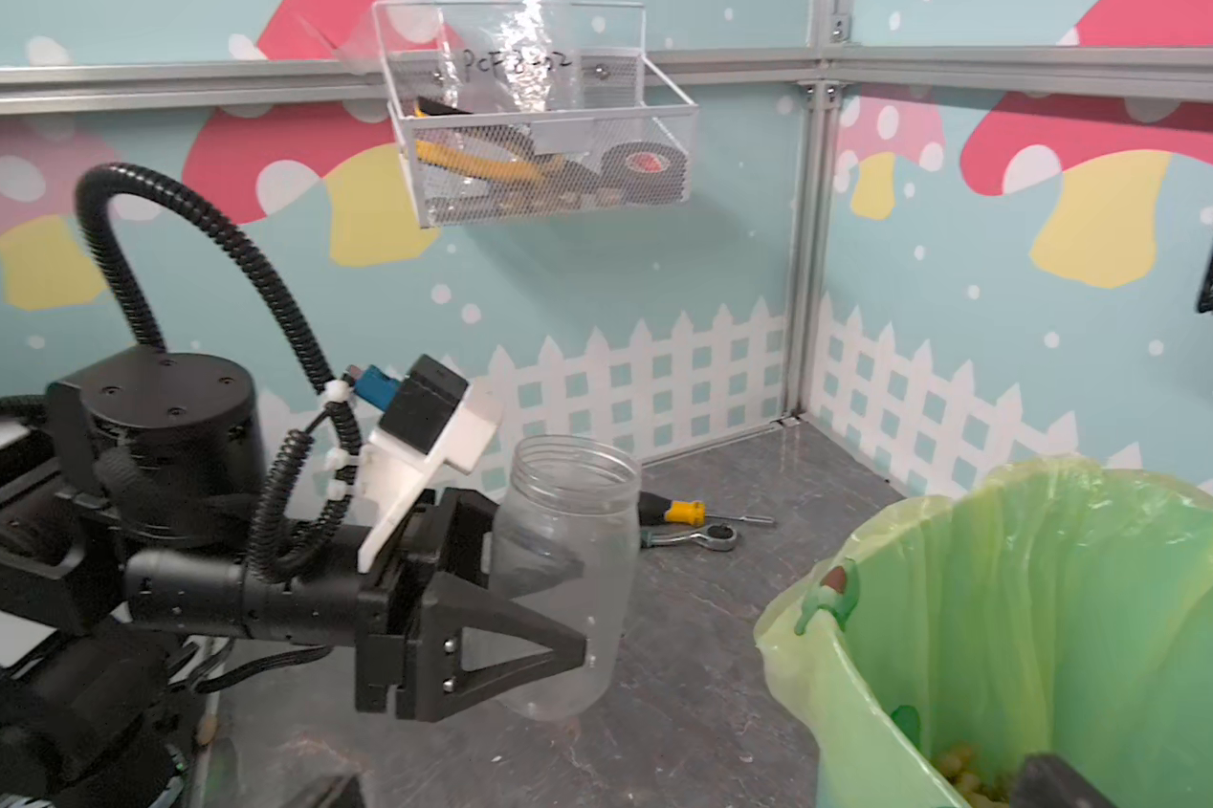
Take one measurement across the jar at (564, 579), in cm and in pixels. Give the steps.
True size ≈ 7.0 cm
Edge pixels: (488, 568), (628, 590)
Size in pixels = √((628 - 488)² + (590 - 568)²) = 142 px
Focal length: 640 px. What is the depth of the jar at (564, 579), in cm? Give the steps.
Distance = focal length · true size / size in pixels = 640 · 7.0 / 142 = 31.5 cm
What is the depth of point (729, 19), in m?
0.705
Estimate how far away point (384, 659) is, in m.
0.289
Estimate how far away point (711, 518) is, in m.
0.720
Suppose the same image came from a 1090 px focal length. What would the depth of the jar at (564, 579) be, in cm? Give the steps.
Distance = focal length · true size / size in pixels = 1090 · 7.0 / 142 = 53.7 cm
